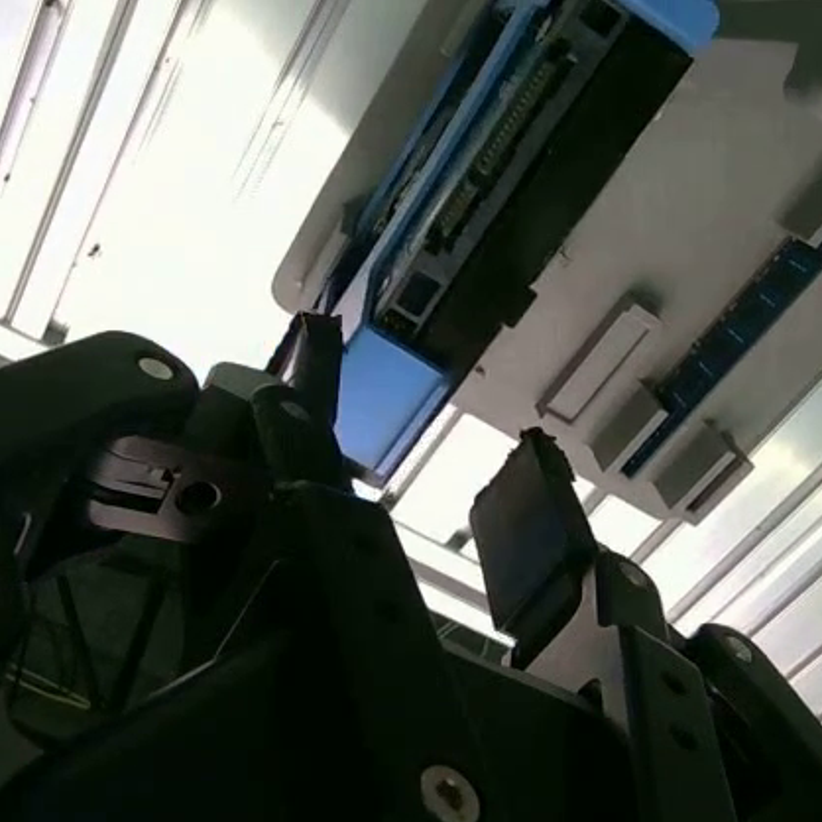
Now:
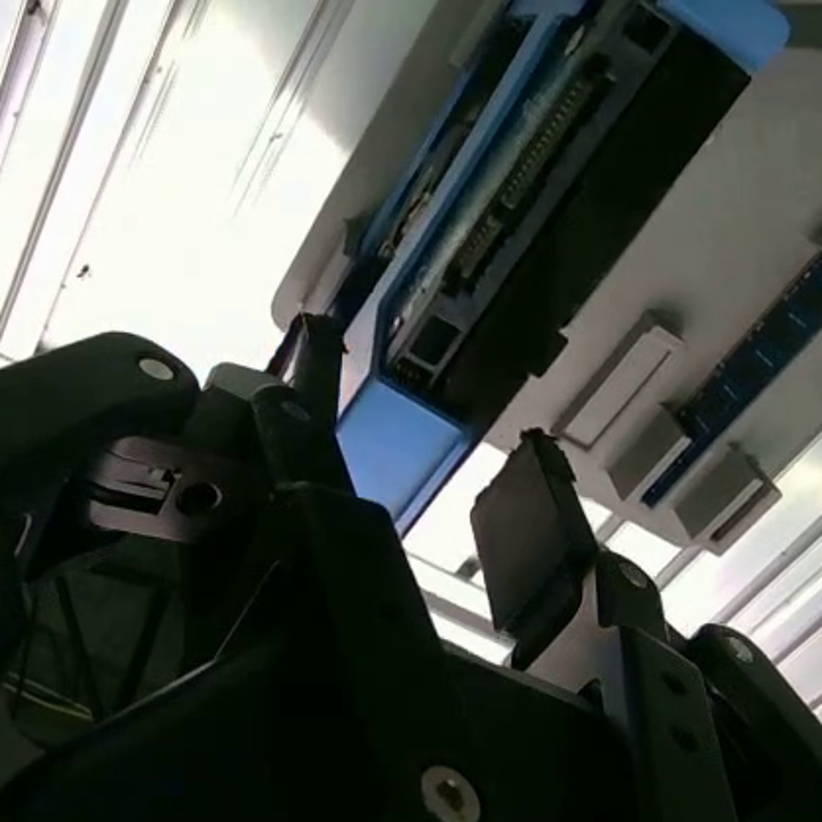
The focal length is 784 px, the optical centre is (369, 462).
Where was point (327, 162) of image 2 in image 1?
[328, 143]
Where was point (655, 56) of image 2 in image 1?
[609, 40]
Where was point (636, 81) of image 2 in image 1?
[593, 62]
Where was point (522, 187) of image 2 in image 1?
[495, 156]
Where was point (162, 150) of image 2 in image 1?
[170, 135]
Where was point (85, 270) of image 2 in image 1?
[96, 249]
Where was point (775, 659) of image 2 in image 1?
[752, 631]
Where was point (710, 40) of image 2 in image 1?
[656, 26]
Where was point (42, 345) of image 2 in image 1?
[53, 322]
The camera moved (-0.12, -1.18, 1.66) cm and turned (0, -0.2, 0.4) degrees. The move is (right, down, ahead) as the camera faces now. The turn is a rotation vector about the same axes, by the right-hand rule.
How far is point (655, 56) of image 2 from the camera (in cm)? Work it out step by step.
Match in image 1: (609, 40)
Lens distortion: small
Without the rotation = (609, 40) rotated by (0, 0.2, -0.4) degrees = (609, 38)
Disparity in x = 609 − 655 = -46 px
Pixels from centre = 609 − 369 = 240 px
Depth = (focal length × move right − pixels from centre × move ahead) / disparity = (784 × (-0.12) − 240 × 1.66) / (-46) = (-94.08 − 398.4) / (-46) = -492.48 / (-46) = 10.7 cm
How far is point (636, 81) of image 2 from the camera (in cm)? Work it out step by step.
Match in image 1: (593, 62)
Lens distortion: small
Without the rotation = (593, 62) rotated by (0, 0.2, -0.4) degrees = (593, 60)
Disparity in x = 593 − 636 = -43 px
Pixels from centre = 593 − 369 = 224 px
Depth = (focal length × move right − pixels from centre × move ahead) / disparity = (784 × (-0.12) − 224 × 1.66) / (-43) = (-94.08 − 371.84) / (-43) = -465.92 / (-43) = 10.8 cm
